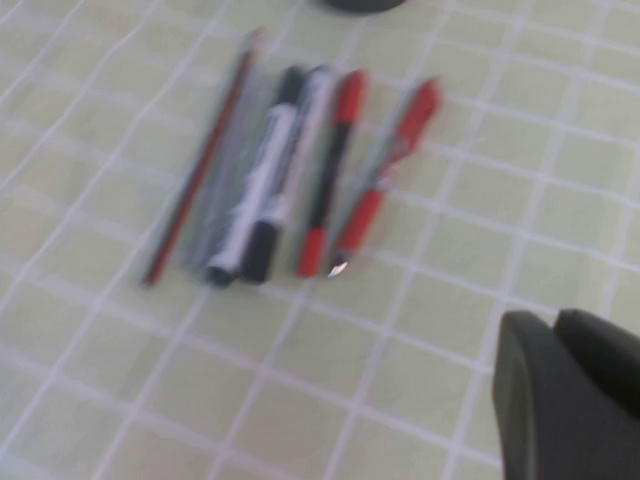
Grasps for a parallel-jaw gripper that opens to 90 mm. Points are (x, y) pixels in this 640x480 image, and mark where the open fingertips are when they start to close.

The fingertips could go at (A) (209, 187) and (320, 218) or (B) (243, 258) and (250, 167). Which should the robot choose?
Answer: A

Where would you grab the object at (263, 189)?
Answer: [[238, 156], [324, 153]]

